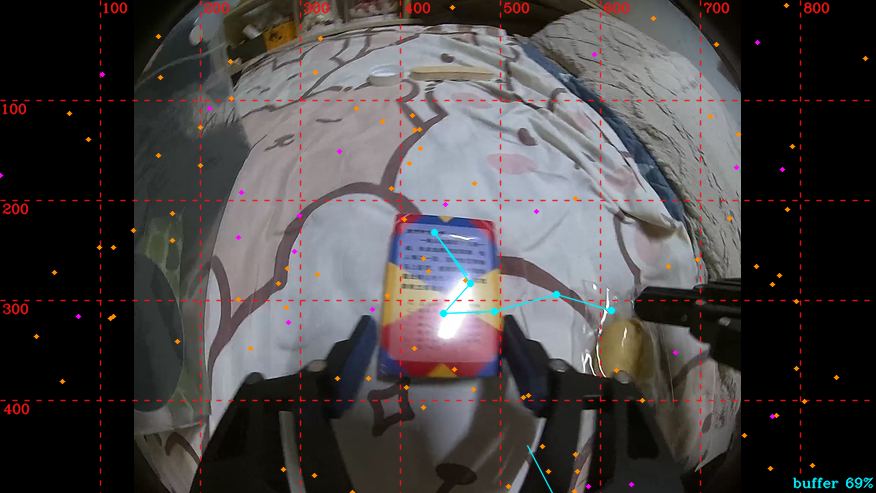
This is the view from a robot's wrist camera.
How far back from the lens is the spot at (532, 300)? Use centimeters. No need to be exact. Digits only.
13
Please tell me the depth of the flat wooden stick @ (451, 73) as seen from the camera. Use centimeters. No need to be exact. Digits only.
26
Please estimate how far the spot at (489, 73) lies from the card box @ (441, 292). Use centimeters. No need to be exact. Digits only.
36
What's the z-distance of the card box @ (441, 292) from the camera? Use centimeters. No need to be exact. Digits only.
11
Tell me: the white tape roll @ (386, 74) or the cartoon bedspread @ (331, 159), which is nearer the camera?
cartoon bedspread
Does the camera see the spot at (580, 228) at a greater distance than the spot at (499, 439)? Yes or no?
Yes.
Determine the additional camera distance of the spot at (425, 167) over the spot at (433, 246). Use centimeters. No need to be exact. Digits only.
5
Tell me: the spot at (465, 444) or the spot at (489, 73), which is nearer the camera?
spot at (465, 444)
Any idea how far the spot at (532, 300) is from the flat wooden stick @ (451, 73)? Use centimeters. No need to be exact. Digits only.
32
